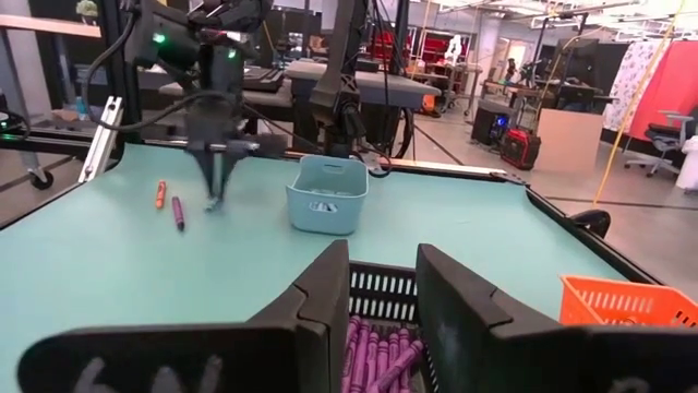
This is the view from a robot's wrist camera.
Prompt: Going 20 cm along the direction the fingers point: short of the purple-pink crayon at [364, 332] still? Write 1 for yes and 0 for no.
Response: 0

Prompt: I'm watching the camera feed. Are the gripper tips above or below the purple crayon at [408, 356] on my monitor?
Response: above

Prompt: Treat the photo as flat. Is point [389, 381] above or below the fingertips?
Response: below

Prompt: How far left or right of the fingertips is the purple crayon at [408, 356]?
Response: 3.1 cm right

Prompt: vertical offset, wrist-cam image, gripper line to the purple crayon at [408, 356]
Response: 15.2 cm down

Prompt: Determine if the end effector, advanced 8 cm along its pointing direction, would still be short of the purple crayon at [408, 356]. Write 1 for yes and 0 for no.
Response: 1

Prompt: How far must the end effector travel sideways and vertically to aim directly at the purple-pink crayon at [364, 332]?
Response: 0.1 cm left / 15.2 cm down

